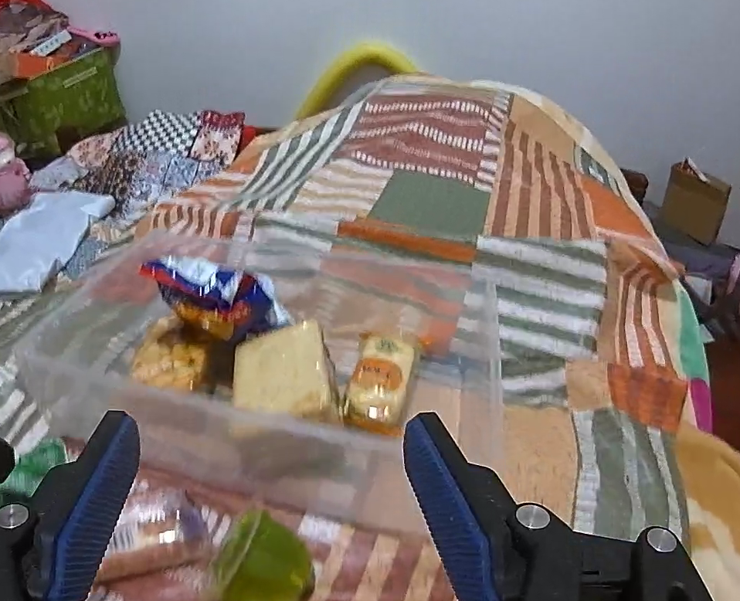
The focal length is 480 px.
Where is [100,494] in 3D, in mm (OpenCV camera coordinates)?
(-51, 39, 78)

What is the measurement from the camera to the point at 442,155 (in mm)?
544

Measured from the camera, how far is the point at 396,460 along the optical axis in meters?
0.192

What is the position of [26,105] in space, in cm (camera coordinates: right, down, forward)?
(-107.8, -65.6, 116.2)

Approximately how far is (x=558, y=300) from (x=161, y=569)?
1.114ft

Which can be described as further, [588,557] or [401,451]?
[401,451]

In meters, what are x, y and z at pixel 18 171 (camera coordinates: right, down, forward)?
(-0.803, -0.312, 0.864)

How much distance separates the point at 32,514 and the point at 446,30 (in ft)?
5.086

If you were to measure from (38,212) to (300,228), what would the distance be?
73.0 cm

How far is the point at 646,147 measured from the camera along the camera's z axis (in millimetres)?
1383

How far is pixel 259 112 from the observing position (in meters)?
1.600

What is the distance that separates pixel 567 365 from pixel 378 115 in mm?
427

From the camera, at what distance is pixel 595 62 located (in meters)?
1.256

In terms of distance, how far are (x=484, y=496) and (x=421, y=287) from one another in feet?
0.822

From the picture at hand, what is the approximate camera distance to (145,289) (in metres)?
0.339

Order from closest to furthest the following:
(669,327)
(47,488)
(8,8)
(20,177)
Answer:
(47,488), (669,327), (20,177), (8,8)

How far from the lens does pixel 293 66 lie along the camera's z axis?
4.826 feet

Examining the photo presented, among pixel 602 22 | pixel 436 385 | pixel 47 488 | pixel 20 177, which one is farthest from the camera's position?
pixel 602 22

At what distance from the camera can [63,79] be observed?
1.248 metres

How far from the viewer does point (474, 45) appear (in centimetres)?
132.0

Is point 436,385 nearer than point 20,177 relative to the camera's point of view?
Yes

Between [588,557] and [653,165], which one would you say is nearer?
[588,557]

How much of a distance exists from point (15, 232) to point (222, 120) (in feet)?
1.697
